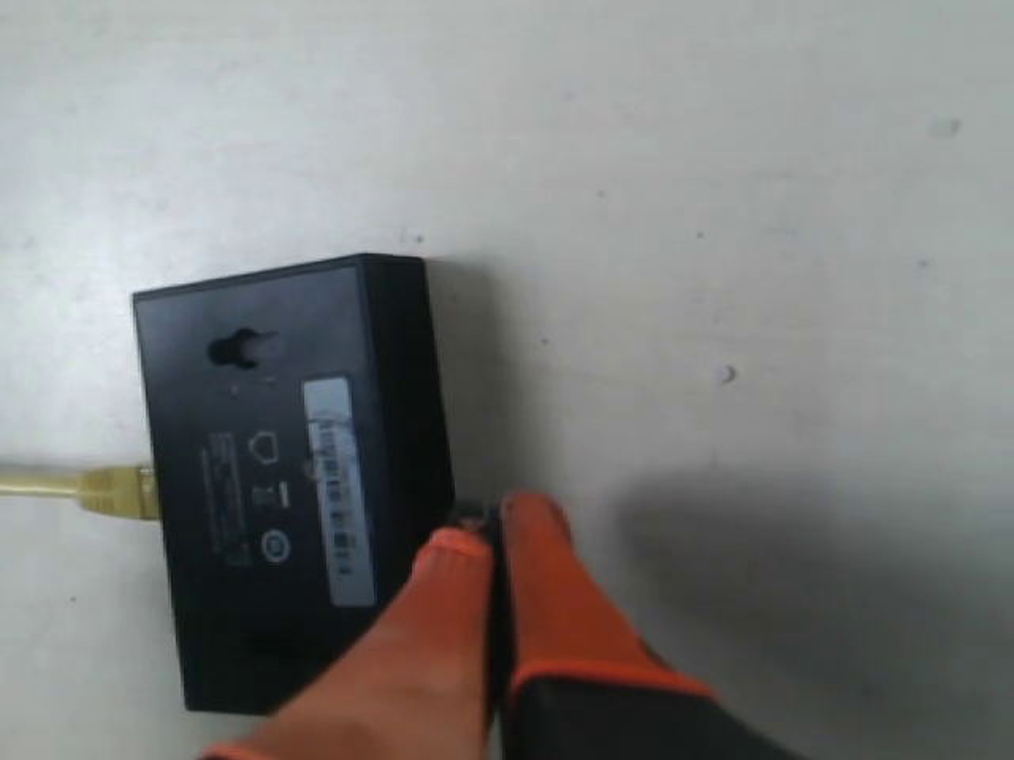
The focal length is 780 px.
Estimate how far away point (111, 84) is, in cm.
17.9
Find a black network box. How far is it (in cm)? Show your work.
Pixel: (293, 379)
Opposite edges: (162, 503), (449, 466)
Apparent size = sqrt((449 - 162)^2 + (503 - 466)^2) = 289 px
Real size ≈ 5.5 cm
Distance from the camera = focal length * real size / apparent size = 780 * 5.5 / 289 = 14.8 cm
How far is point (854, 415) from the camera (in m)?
0.13
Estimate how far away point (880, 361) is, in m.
0.12
